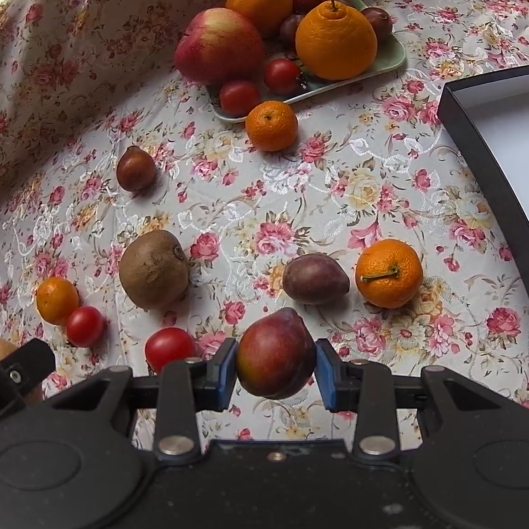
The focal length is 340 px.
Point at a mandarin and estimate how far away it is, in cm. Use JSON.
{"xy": [388, 270], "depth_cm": 19.7}
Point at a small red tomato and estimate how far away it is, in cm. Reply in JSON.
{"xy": [84, 327], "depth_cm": 24.1}
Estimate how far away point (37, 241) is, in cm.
30.7
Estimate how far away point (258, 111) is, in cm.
24.5
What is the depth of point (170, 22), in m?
0.283
